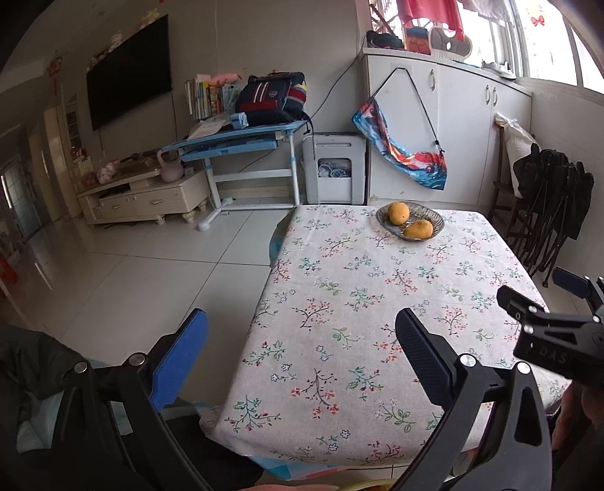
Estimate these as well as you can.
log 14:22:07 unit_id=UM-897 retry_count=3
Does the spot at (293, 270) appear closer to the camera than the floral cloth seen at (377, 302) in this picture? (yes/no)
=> no
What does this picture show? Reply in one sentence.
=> It shows a room seen from behind black gripper jaws, with a cloth-covered table, a desk, cabinets and a wall-mounted screen.
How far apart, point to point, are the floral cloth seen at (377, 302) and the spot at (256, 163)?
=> The floral cloth seen at (377, 302) and the spot at (256, 163) are 1.45 m apart.
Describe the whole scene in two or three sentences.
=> A table with a patterned cloth stands in a tiled room, with a bowl of yellowish fruit near its far edge. Behind it are a desk with books and a bag, white cabinets with a colourful bag hanging on them, and a low TV stand beneath a wall-mounted screen. Black gripper parts reach in from the bottom and right of the view.
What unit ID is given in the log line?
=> UM-897
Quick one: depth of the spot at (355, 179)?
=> The image puts the spot at (355, 179) at a depth of 1.32 m.
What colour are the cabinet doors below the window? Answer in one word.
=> White
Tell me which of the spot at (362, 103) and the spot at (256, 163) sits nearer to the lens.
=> Of the spot at (362, 103) and the spot at (256, 163), the one in front from the camera's view is the spot at (362, 103).
